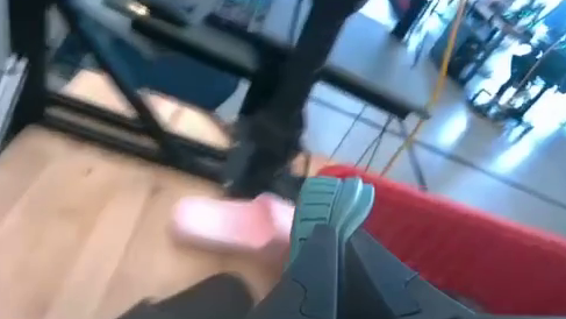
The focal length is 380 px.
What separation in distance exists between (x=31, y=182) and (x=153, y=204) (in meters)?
0.15

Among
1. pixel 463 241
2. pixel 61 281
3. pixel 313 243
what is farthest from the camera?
pixel 463 241

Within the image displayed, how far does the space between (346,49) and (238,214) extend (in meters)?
0.56

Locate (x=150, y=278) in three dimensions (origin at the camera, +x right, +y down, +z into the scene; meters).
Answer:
(-0.165, 0.149, 0.473)

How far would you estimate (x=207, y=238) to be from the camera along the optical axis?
529mm

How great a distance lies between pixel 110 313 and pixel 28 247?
0.401ft

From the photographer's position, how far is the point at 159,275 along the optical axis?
1.580 feet

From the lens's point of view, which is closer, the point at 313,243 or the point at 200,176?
the point at 313,243

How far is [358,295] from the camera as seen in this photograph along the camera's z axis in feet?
0.26

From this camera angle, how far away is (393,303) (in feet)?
0.20

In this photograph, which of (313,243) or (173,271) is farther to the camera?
(173,271)

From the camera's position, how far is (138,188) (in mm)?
562

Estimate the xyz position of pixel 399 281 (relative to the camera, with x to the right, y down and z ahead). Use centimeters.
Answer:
(2.2, 2.3, 7.0)

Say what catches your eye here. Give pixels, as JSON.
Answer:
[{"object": "green slide", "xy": [331, 201]}]

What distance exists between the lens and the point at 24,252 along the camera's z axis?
0.43 metres

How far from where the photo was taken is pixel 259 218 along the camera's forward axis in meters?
0.54

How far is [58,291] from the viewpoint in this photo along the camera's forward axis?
16.54 inches

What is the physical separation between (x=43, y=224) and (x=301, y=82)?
0.37 m
